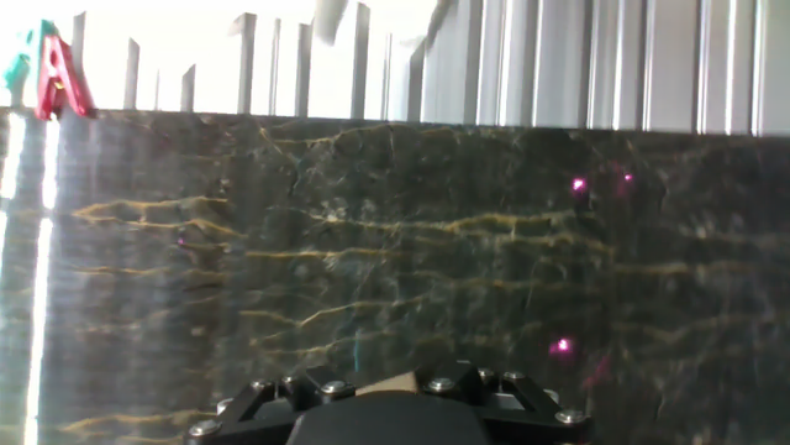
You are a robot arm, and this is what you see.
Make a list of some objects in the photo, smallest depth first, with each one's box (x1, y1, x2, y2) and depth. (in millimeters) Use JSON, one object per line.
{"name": "red plastic clothespin", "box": [36, 36, 94, 120], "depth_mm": 380}
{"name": "green plastic clothespin", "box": [2, 20, 59, 98], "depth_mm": 382}

